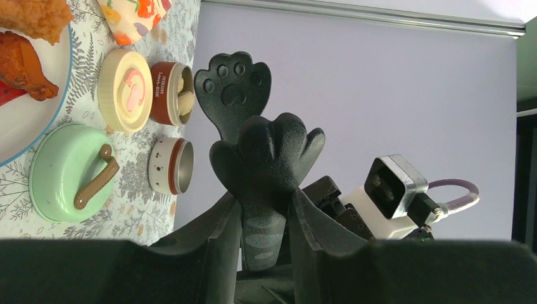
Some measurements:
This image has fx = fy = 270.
From the camera's view, which way should the gripper move to get away from the lid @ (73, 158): left or right?
right
To centre the plate @ (28, 115), which direction would be productive to pan, right or left?
left
If the wrist camera were remounted upside down, on which side of the lid would the gripper show up in its photos, left or right?
left
